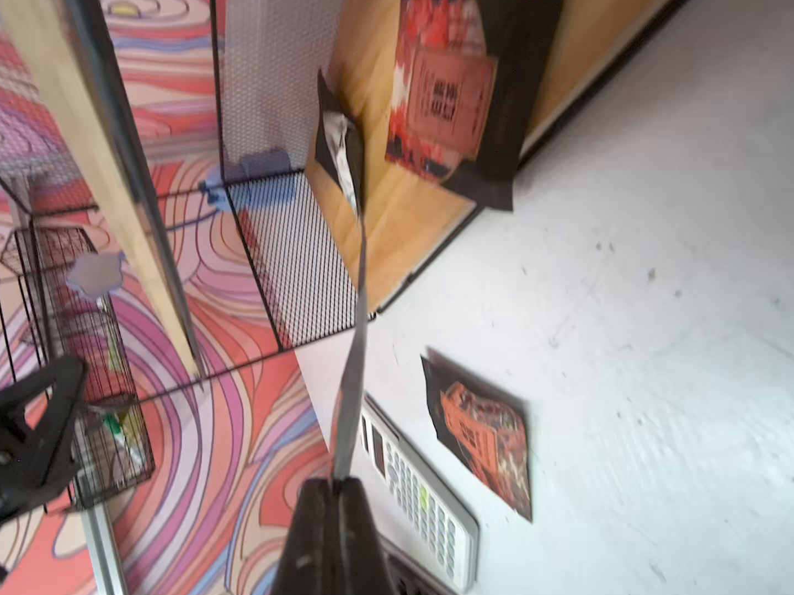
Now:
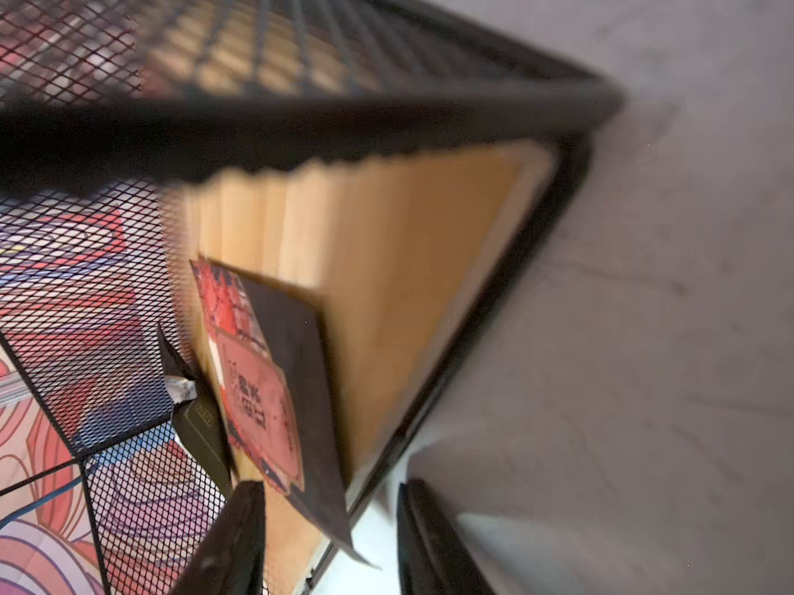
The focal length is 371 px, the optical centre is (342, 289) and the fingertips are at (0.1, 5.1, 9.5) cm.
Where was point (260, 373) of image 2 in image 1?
[466, 71]
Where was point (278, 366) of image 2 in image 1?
[494, 56]
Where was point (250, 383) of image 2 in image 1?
[449, 84]
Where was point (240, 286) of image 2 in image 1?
out of view
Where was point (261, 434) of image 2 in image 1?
[442, 127]
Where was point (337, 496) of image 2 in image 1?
[513, 150]
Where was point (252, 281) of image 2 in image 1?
out of view
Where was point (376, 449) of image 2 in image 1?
[562, 104]
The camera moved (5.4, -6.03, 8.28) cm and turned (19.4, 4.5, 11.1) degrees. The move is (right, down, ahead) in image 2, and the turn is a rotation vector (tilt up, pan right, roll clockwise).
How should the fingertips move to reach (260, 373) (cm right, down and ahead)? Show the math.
In image 1: (466, 71)
Lens distortion: small, but non-square pixels can throw off triangulation
Estimated depth: about 10.7 cm
Right of the camera: about -2.4 cm
Down from the camera: about 2.2 cm
From the fingertips = (right, down, depth) - fingertips = (-2.4, 2.2, 10.7) - (0.1, 5.1, 9.5) = (-2.5, -2.9, 1.2) cm
Between the fingers? no
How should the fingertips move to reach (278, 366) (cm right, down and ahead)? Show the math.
In image 1: (494, 56)
Lens distortion: small, but non-square pixels can throw off triangulation
Estimated depth: about 9.8 cm
Right of the camera = (x - centre x) * depth / focal length = (278 - 342) * 9.8 / 371 = -1.7 cm
Down from the camera = (y - centre y) * depth / focal length = (366 - 289) * 9.8 / 371 = 2.0 cm
From the fingertips = (right, down, depth) - fingertips = (-1.7, 2.0, 9.8) - (0.1, 5.1, 9.5) = (-1.8, -3.1, 0.3) cm
Between the fingers? no
